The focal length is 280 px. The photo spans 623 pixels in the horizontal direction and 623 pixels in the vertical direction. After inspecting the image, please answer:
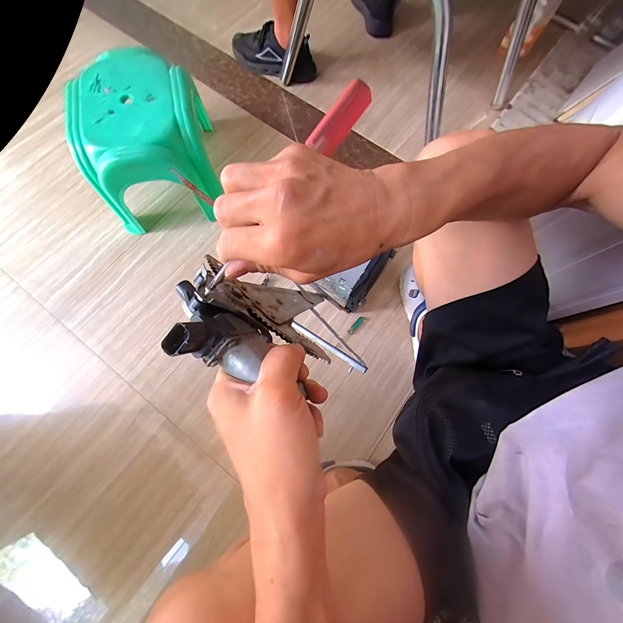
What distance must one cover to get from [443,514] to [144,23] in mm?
1439

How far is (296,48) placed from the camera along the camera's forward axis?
70.4 centimetres

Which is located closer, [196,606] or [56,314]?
[196,606]

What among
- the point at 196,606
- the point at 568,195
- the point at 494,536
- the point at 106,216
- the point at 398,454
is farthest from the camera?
the point at 106,216

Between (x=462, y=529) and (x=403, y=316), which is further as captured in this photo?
(x=403, y=316)

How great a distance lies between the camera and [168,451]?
2.096 ft

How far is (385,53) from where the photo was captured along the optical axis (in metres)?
0.79

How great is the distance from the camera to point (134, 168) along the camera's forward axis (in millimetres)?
569

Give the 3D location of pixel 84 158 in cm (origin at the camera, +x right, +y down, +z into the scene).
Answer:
(-45.9, -30.9, 56.3)

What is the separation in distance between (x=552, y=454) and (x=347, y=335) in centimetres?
43.5

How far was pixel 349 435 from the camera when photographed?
61.9cm

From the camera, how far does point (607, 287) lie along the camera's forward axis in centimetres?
50.5

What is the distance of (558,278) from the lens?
535 mm

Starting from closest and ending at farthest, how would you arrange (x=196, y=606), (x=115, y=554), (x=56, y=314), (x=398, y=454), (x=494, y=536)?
1. (x=196, y=606)
2. (x=494, y=536)
3. (x=398, y=454)
4. (x=115, y=554)
5. (x=56, y=314)

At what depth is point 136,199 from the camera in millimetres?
757

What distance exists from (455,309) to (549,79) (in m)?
0.84

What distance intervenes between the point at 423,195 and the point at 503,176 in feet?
0.27

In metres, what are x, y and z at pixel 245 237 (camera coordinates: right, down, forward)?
(-0.041, -0.047, 0.176)

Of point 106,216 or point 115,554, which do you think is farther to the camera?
point 106,216

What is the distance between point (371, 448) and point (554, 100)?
1079mm

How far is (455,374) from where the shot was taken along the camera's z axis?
377mm

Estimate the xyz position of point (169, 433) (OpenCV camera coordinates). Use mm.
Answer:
(-331, 284, 650)

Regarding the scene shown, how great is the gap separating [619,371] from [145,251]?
2.848 ft
